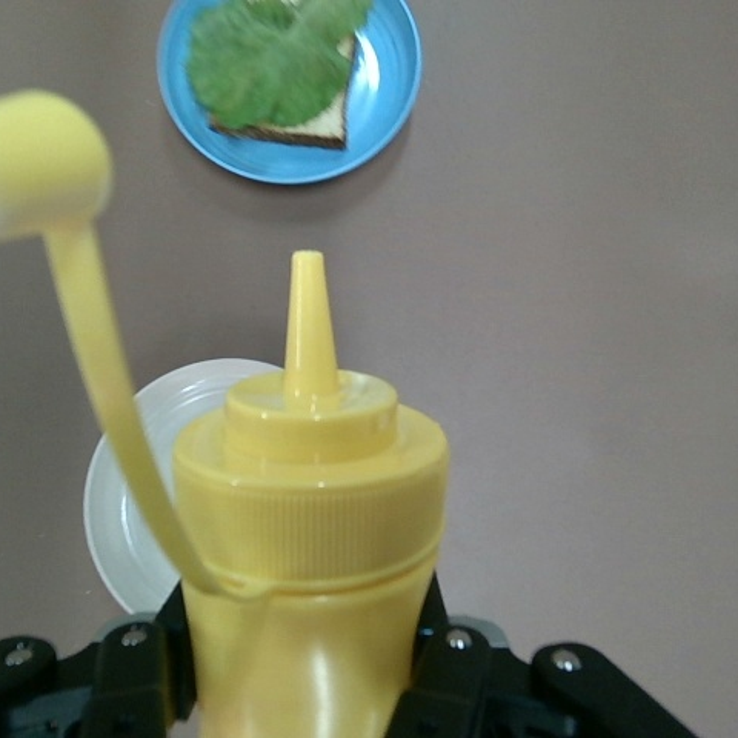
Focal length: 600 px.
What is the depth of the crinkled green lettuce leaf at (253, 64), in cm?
46.0
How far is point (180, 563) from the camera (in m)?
0.10
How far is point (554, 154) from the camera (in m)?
0.47
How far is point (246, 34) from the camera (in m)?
0.44
